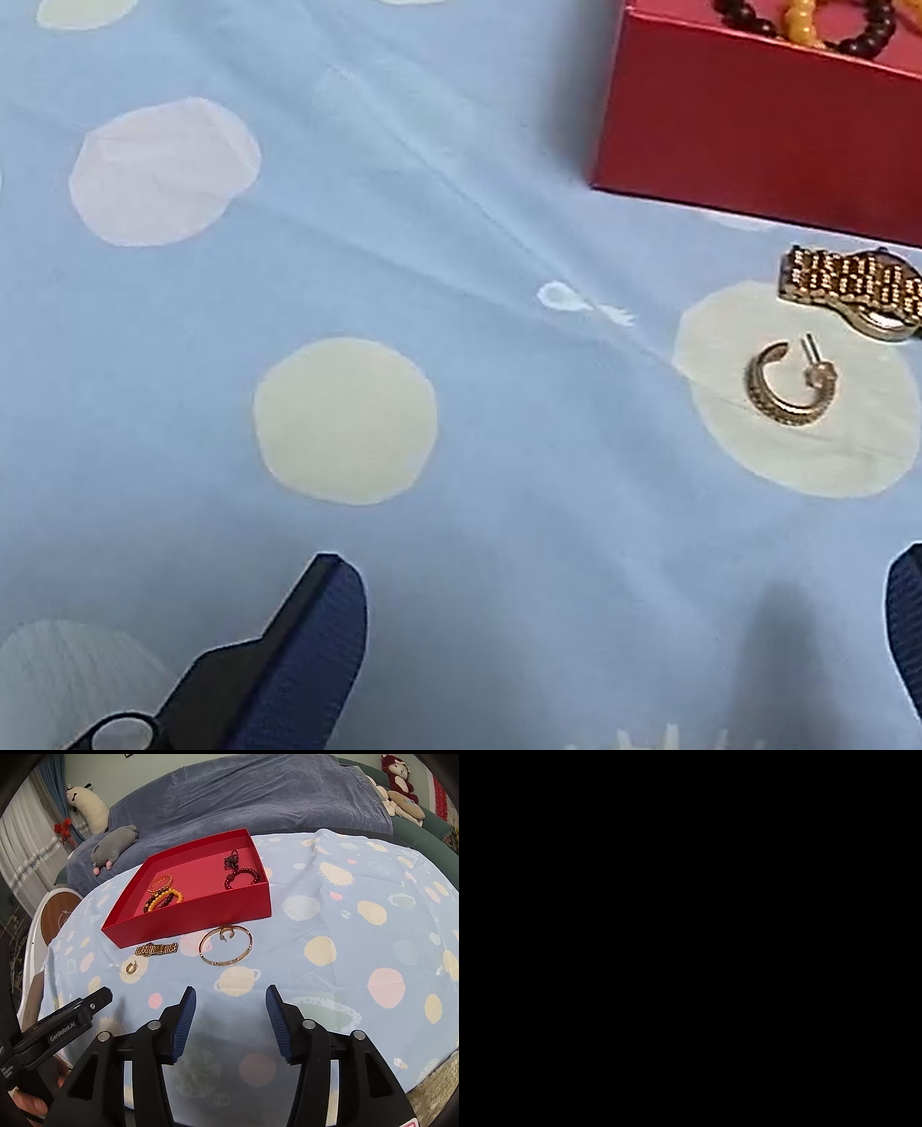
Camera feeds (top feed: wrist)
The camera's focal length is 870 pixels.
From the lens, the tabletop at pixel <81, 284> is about 17 centimeters away.
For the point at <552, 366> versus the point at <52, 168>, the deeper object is the point at <52, 168>.
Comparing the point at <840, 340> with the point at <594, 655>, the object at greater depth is the point at <840, 340>.
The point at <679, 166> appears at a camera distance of 18 centimeters.
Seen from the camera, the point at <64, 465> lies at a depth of 15 centimeters.
